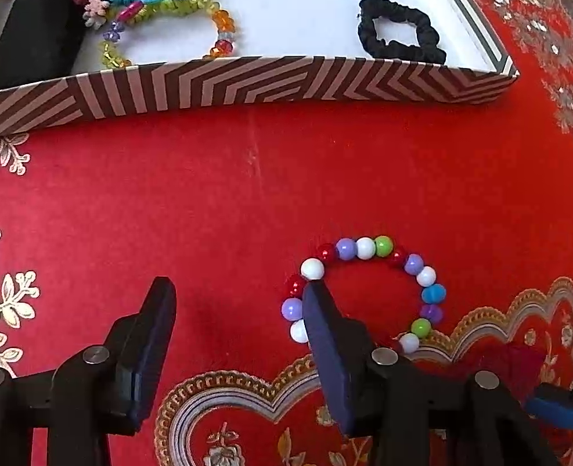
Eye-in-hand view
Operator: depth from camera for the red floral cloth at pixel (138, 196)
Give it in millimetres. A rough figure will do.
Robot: 142 mm
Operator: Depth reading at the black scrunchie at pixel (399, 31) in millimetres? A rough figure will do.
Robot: 205 mm
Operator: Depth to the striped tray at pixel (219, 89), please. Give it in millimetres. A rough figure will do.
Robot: 144 mm
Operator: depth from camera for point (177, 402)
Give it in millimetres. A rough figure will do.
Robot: 127 mm
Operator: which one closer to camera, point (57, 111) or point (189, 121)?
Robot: Point (57, 111)
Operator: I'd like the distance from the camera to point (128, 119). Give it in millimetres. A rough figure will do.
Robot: 150 mm
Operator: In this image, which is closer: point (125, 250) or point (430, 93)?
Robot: Point (125, 250)
